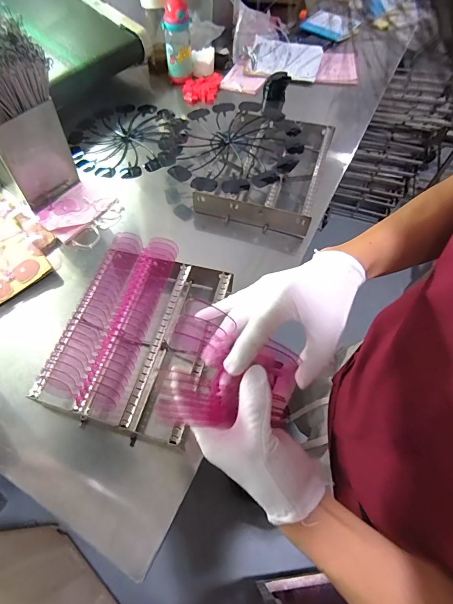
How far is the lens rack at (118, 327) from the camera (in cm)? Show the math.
Endpoints: (170, 240), (88, 423)
Actual size ≈ 34.9 cm
Size in pixels = √((170 - 88)² + (423 - 240)²) = 201 px
Focal length ≈ 330 px
Depth = focal length × actual size / size in pixels = 330 × 34.9 / 201 = 57.3 cm
